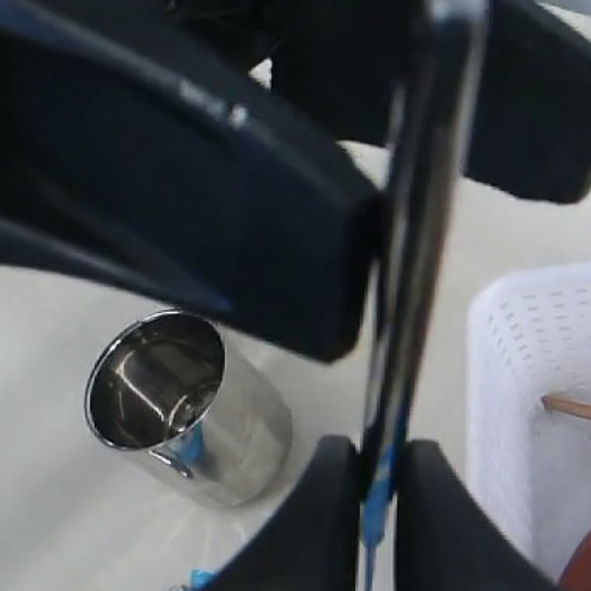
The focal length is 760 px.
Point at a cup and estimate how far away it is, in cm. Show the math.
Pixel: (176, 400)
Opposite edges: (106, 350), (283, 465)
Span in the image = √((283 − 106)² + (465 − 350)²) = 211 px
Real span ≈ 9.6 cm
Distance = focal length × real span / span in the image = 760 × 9.6 / 211 = 34.6 cm
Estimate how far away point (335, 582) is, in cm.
7.7
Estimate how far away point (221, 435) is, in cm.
31.4
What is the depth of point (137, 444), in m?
0.32
